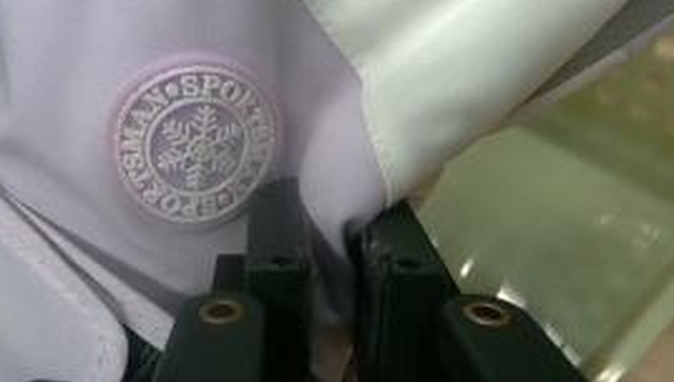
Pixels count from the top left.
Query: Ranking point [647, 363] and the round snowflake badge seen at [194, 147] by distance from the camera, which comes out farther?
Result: point [647, 363]
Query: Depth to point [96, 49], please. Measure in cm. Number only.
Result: 8.2
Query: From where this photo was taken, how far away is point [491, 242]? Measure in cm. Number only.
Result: 24.6
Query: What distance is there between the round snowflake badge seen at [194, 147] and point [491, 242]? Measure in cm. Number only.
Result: 18.4
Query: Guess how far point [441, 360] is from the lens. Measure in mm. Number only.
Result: 74
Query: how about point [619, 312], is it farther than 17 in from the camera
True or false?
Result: False
